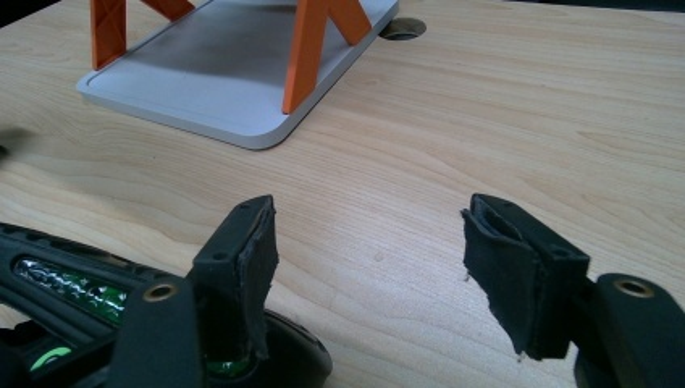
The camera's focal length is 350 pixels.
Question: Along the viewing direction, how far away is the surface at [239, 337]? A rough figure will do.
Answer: 7cm.

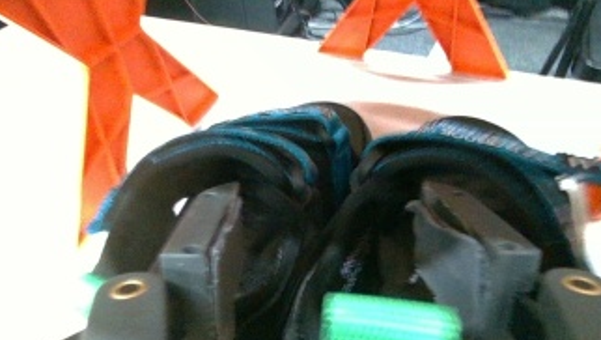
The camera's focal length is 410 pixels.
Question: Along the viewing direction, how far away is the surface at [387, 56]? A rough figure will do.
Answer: 32cm.

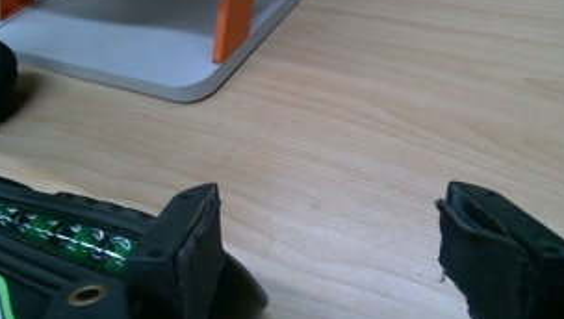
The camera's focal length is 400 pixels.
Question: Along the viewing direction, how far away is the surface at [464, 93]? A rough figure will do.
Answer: 25cm.

